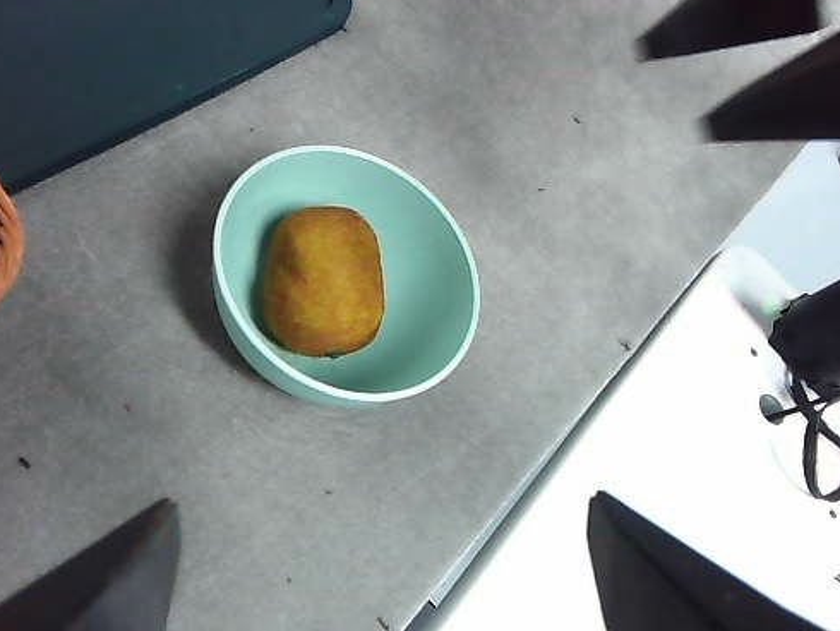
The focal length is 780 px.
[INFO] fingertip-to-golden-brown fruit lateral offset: 1.1 inches to the left
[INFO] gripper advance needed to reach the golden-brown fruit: 8.6 inches
